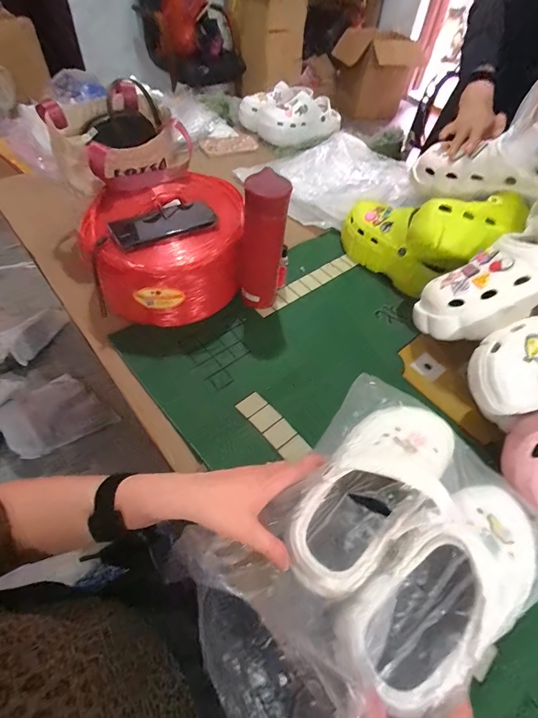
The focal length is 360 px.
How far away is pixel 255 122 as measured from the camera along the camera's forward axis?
3.522 feet

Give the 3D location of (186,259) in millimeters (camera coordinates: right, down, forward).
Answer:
(-120, -145, 521)

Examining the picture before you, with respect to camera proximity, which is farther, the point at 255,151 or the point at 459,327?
the point at 255,151

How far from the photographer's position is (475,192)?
0.604m

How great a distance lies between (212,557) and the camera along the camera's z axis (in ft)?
1.171

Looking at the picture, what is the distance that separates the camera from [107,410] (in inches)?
49.34

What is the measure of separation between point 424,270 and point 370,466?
46.4cm

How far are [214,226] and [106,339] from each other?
26.0 centimetres

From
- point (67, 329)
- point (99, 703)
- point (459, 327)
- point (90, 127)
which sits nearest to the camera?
point (99, 703)

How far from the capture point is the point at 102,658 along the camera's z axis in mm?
253

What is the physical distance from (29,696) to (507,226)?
0.744 metres

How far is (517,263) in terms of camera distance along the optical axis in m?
0.491

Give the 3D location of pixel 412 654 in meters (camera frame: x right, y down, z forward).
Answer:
(0.117, 0.242, 0.292)

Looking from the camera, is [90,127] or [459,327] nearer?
[459,327]

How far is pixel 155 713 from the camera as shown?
26.9cm

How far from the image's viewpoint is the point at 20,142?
2.878 feet

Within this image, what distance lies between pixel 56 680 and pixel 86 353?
1343 millimetres

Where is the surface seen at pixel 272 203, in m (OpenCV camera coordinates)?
(0.005, -0.219, 0.503)

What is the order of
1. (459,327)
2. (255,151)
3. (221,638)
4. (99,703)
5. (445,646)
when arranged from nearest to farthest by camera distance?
(99,703) → (445,646) → (221,638) → (459,327) → (255,151)

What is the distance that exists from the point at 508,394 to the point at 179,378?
446 mm

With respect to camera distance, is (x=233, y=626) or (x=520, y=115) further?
(x=520, y=115)

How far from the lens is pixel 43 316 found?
1.371 m

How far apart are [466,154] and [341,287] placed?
29.6 centimetres
